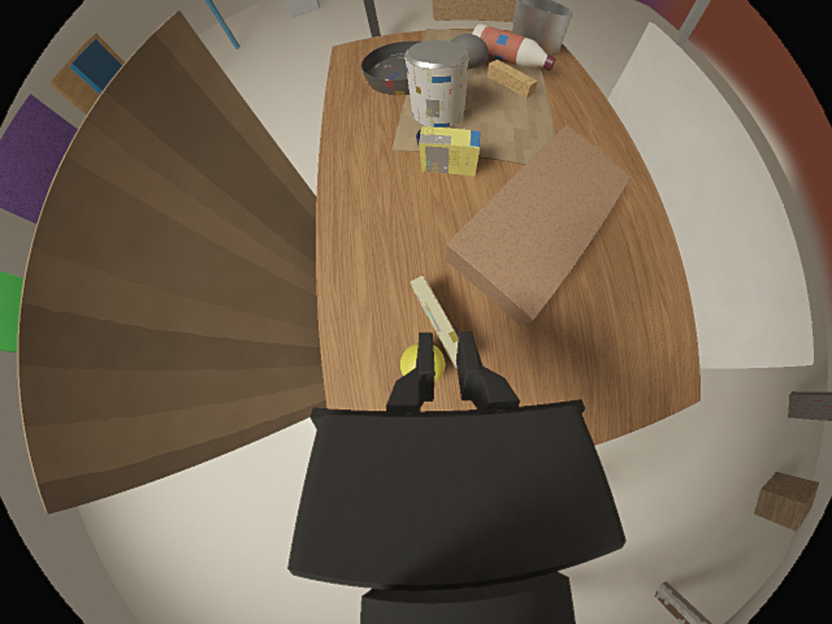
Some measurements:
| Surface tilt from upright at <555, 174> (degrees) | 90 |
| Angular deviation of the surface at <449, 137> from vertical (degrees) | 89 |
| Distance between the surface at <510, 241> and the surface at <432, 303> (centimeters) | 9.5 |
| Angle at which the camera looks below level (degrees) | 80 |
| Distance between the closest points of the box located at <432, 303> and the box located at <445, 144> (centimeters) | 14.6 |
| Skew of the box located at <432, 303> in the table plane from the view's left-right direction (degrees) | 62 |
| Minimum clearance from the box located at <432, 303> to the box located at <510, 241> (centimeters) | 3.4 |
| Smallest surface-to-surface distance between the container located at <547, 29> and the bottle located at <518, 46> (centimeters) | 3.7 |
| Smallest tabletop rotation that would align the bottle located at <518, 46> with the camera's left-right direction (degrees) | 31 |
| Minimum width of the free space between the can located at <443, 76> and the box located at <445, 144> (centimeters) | 4.7 |
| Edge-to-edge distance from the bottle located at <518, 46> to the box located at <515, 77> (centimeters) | 3.4 |
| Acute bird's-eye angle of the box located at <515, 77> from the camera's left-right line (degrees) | 46 |
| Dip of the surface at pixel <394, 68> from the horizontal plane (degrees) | 0 |
